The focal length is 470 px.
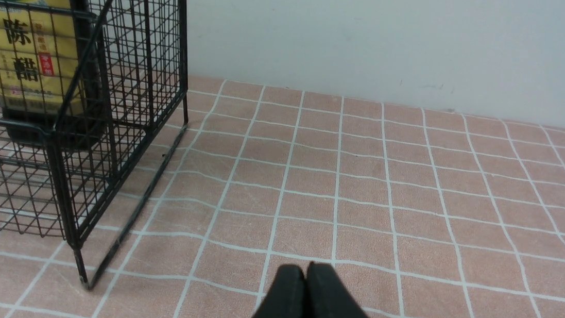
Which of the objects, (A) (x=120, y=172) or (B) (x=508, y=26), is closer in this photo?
(A) (x=120, y=172)

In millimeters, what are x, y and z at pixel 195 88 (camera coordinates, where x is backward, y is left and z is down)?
(-587, 108, -87)

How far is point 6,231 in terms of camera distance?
0.354 m

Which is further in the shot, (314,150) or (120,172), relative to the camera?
(314,150)

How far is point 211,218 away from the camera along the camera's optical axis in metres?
0.387

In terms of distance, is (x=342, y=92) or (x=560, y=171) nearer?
(x=560, y=171)

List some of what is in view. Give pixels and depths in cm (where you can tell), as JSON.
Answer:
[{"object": "dark bottle", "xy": [28, 61], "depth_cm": 33.1}, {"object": "rack", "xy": [70, 153]}]

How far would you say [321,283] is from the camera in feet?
0.329

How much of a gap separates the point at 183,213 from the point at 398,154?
0.240m

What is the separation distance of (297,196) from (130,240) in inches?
5.85

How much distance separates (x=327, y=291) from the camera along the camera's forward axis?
9.6 cm

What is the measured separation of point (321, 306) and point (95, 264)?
28.6cm

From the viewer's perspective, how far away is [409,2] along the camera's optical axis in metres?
0.531

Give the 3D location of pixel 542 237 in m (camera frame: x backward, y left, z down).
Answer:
(-0.406, -0.228, 0.069)

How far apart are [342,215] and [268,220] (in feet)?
0.217

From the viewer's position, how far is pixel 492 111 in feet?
1.945

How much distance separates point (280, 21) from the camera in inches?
22.09

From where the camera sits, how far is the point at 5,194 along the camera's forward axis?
386mm
